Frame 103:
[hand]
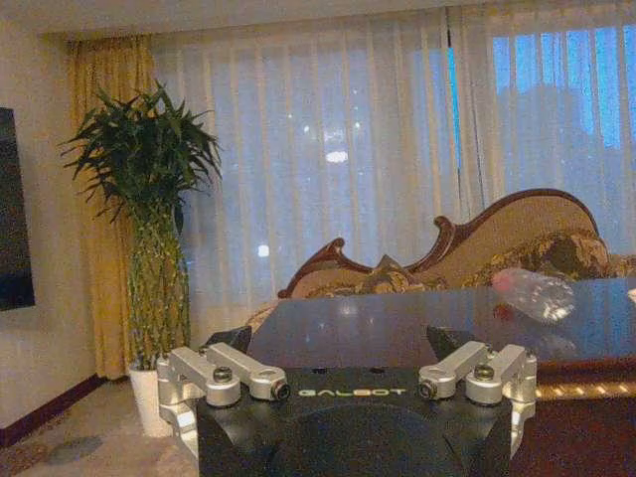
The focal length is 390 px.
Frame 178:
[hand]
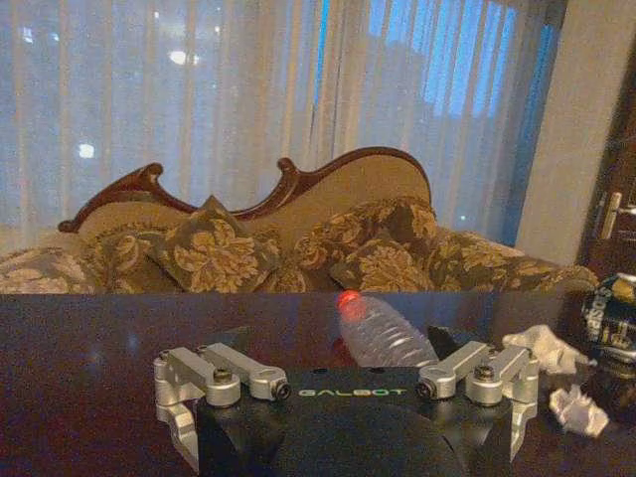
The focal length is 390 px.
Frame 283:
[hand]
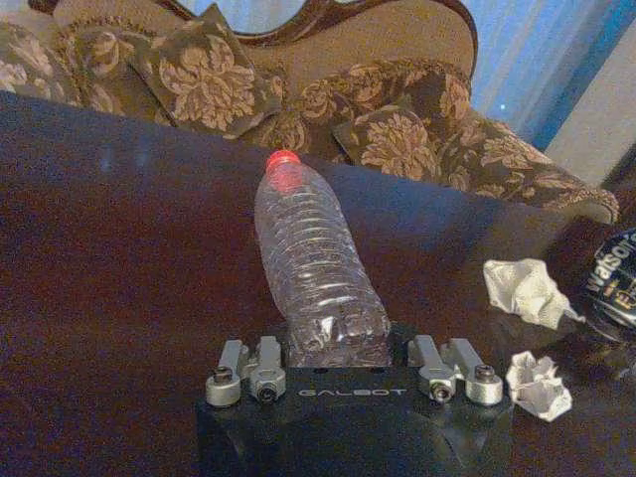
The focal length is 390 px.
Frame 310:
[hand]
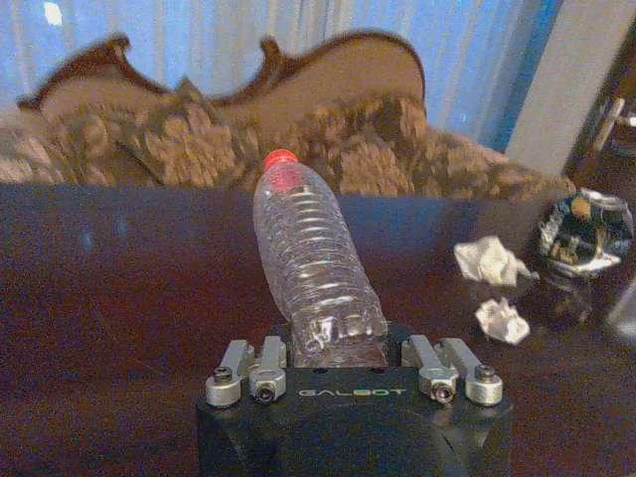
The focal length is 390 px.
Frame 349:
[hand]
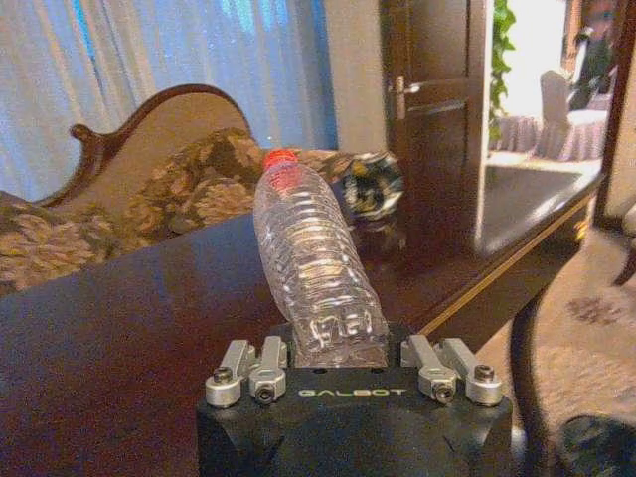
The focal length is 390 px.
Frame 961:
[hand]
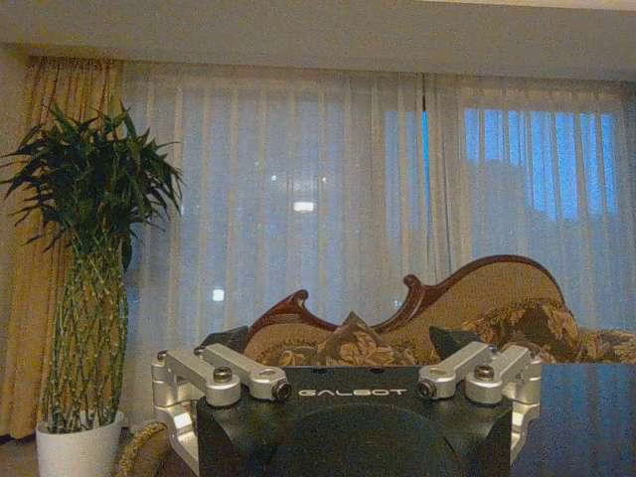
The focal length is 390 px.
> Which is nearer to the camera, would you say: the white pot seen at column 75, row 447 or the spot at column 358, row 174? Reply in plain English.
Looking at the white pot seen at column 75, row 447 and the spot at column 358, row 174, what sits nearer the lens is the white pot seen at column 75, row 447.
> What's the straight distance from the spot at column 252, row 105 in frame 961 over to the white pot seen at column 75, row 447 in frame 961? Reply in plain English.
The white pot seen at column 75, row 447 in frame 961 lies at a distance from the spot at column 252, row 105 in frame 961 of about 2.16 m.
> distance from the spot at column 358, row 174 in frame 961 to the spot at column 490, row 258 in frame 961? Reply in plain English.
Between the spot at column 358, row 174 in frame 961 and the spot at column 490, row 258 in frame 961, the distance is 1.06 m.
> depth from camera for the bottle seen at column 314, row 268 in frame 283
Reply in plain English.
The bottle seen at column 314, row 268 in frame 283 has a depth from the camera of 0.21 m.
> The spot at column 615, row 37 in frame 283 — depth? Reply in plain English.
The camera sees the spot at column 615, row 37 in frame 283 at a depth of 2.46 m.
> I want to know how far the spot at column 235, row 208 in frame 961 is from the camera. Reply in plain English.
The spot at column 235, row 208 in frame 961 has a depth from the camera of 2.63 m.
